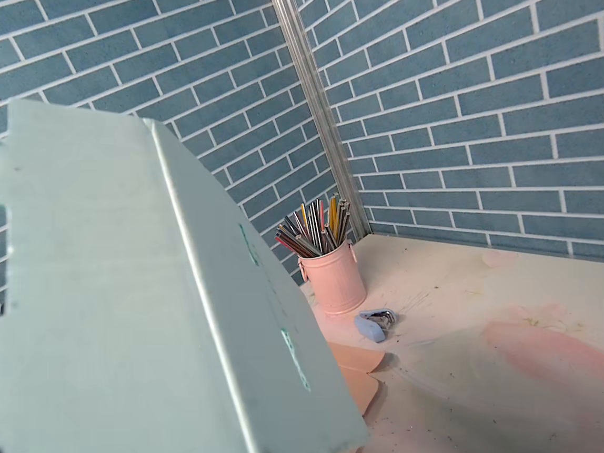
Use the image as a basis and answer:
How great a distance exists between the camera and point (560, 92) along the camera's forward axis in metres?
0.526

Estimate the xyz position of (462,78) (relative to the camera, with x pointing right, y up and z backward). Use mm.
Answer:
(248, 218, -609)

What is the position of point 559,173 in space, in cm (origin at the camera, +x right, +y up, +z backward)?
(36.9, 7.1, -57.6)

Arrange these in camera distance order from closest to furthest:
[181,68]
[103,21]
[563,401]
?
[563,401] → [103,21] → [181,68]

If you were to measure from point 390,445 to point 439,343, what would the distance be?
6.40 inches

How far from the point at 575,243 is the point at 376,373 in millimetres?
368

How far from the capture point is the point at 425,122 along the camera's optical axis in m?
0.700

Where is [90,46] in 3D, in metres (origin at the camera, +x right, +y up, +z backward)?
(-0.375, 0.298, -0.596)

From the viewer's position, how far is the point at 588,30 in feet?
1.563

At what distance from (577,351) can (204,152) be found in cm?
64.7

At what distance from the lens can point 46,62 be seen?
1.831 feet

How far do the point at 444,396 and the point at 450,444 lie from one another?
0.060 m

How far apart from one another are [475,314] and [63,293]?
57.2 cm

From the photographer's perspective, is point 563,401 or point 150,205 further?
point 563,401

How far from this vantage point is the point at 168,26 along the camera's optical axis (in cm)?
67.1

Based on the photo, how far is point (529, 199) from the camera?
0.624 metres

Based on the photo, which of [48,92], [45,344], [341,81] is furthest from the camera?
[341,81]

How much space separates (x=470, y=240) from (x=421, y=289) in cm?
18.0

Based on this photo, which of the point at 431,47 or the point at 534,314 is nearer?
the point at 534,314

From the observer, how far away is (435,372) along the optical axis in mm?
478

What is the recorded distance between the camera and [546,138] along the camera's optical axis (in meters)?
0.565

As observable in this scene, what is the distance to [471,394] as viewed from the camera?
17.09 inches

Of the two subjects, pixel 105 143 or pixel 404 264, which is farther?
pixel 404 264
